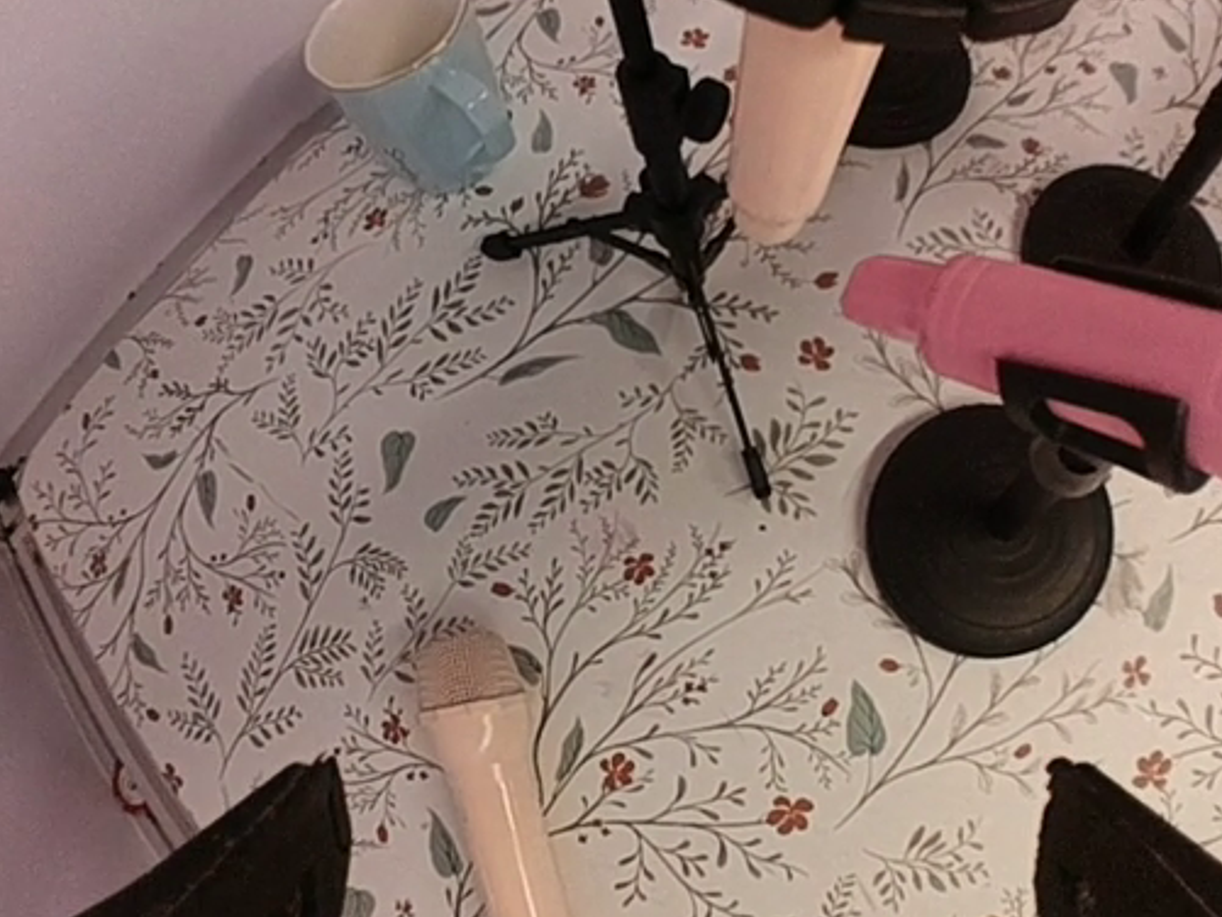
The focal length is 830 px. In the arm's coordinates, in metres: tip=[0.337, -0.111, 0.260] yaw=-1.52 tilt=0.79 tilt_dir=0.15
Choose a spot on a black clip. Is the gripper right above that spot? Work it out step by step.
Black clip: pixel (1025, 386)
Going straight down, the gripper lands at: (749, 726)
Error right in the image ≈ 0.067 m
Error up in the image ≈ 0.079 m
Image right, in the arm's axes = (cos(yaw), sin(yaw)) = (cos(-1.52), sin(-1.52)) = (0.051, -0.999)
Image up, in the arm's axes = (-sin(yaw), cos(yaw)) = (0.999, 0.051)
Move = error right * image right + error up * image up = 0.067 * (0.051, -0.999) + 0.079 * (0.999, 0.051) = (0.082, -0.063) m
New position = tip + move = (0.337, -0.111) + (0.082, -0.063) = (0.419, -0.174) m
Length of the move = sqrt(0.082^2 + (-0.063)^2) = 0.103 m
Lined up (within 0.02 m)? 0.103 >= 0.02, so no
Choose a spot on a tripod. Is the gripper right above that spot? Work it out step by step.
Tripod: pixel (674, 108)
Going straight down, the gripper lands at: (749, 726)
Error right in the image ≈ -0.016 m
Error up in the image ≈ 0.197 m
Image right, in the arm's axes = (cos(yaw), sin(yaw)) = (cos(-1.52), sin(-1.52)) = (0.051, -0.999)
Image up, in the arm's axes = (-sin(yaw), cos(yaw)) = (0.999, 0.051)
Move = error right * image right + error up * image up = -0.016 * (0.051, -0.999) + 0.197 * (0.999, 0.051) = (0.196, 0.026) m
New position = tip + move = (0.337, -0.111) + (0.196, 0.026) = (0.533, -0.085) m
Length of the move = sqrt(0.196^2 + 0.026^2) = 0.198 m
Lined up (within 0.02 m)? 0.198 >= 0.02, so no
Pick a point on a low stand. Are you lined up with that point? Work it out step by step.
Low stand: pixel (1118, 215)
Going straight down, the gripper lands at: (749, 726)
Error right in the image ≈ 0.194 m
Error up in the image ≈ 0.232 m
Image right, in the arm's axes = (cos(yaw), sin(yaw)) = (cos(-1.52), sin(-1.52)) = (0.051, -0.999)
Image up, in the arm's axes = (-sin(yaw), cos(yaw)) = (0.999, 0.051)
Move = error right * image right + error up * image up = 0.194 * (0.051, -0.999) + 0.232 * (0.999, 0.051) = (0.242, -0.182) m
New position = tip + move = (0.337, -0.111) + (0.242, -0.182) = (0.579, -0.293) m
Length of the move = sqrt(0.242^2 + (-0.182)^2) = 0.303 m
Lined up (within 0.02 m)? 0.303 >= 0.02, so no
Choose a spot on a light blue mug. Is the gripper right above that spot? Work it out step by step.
Light blue mug: pixel (396, 47)
Going straight down, the gripper lands at: (749, 726)
Error right in the image ≈ -0.169 m
Error up in the image ≈ 0.317 m
Image right, in the arm's axes = (cos(yaw), sin(yaw)) = (cos(-1.52), sin(-1.52)) = (0.051, -0.999)
Image up, in the arm's axes = (-sin(yaw), cos(yaw)) = (0.999, 0.051)
Move = error right * image right + error up * image up = -0.169 * (0.051, -0.999) + 0.317 * (0.999, 0.051) = (0.308, 0.185) m
New position = tip + move = (0.337, -0.111) + (0.308, 0.185) = (0.645, 0.074) m
Length of the move = sqrt(0.308^2 + 0.185^2) = 0.359 m
Lined up (within 0.02 m)? 0.359 >= 0.02, so no
